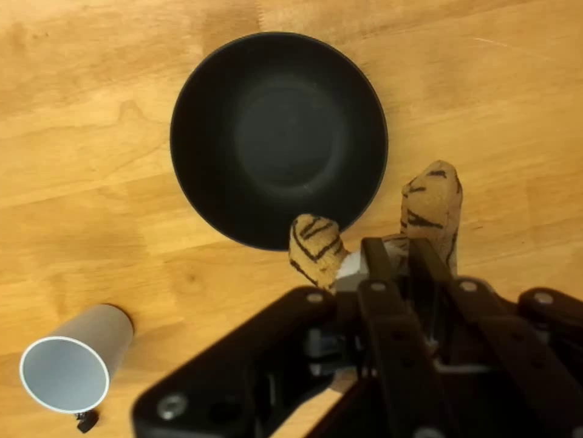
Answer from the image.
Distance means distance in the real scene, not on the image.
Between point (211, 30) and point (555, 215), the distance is 36.1cm.
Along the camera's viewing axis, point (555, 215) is 41.6cm out.
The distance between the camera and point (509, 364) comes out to 8.7cm.
